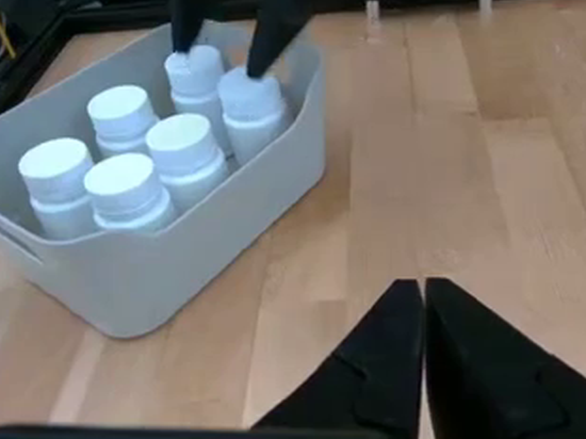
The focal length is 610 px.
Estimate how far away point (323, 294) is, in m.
0.330
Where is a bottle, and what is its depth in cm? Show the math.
Position in the image: (129, 196)
Opposite edges: (92, 208), (162, 185)
Size in pixels = sqrt((162 - 92)^2 + (208 - 185)^2) = 74 px
True size: about 3.6 cm
Depth = focal length * true size / size in pixels = 610 * 3.6 / 74 = 29.7 cm
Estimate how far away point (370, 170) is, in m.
0.406
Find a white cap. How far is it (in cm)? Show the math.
Position in the image: (53, 166)
Opposite edges: (19, 169), (87, 169)
Size in pixels = 87 - 19 = 68 px
True size: about 3.5 cm
Depth = focal length * true size / size in pixels = 610 * 3.5 / 68 = 31.4 cm
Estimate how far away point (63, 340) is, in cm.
32.2
